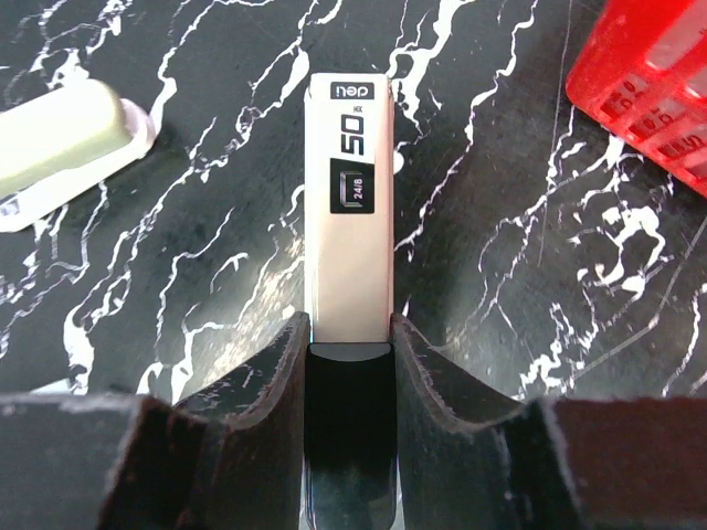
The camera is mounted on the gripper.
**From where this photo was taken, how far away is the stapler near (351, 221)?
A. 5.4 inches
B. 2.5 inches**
A. 5.4 inches

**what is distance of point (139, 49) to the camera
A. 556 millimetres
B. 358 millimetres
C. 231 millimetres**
C. 231 millimetres

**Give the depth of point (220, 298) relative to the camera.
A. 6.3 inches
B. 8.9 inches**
B. 8.9 inches

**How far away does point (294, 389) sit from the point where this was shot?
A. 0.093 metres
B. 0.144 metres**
A. 0.093 metres

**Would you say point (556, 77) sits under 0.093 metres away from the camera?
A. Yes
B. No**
B. No

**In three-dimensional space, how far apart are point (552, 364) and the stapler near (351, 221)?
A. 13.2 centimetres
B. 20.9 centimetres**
A. 13.2 centimetres

